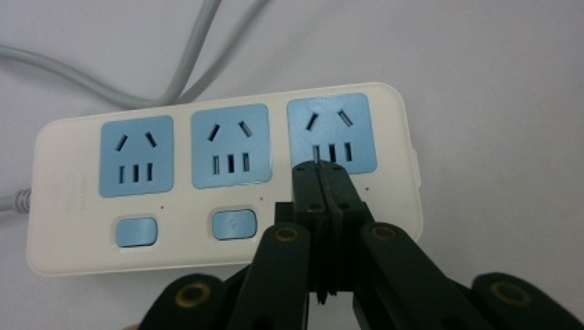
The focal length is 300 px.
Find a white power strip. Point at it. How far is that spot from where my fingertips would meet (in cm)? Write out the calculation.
Where the fingertips would meet: pixel (317, 184), depth ≈ 11.4 cm
White power strip: pixel (219, 179), depth ≈ 12.4 cm
Forward = object depth - fingertip depth = 12.4 - 11.4 = 1.0 cm
Right of the fingertips ≈ -4.0 cm
Down from the fingertips ≈ -0.2 cm
Distance = sqrt(forward^2 + right^2 + down^2) = sqrt(1.0^2 + (-4.0)^2 + (-0.2)^2) = 4.1 cm
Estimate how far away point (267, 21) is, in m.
0.170
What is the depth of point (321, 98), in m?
0.126
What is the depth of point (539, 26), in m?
0.160
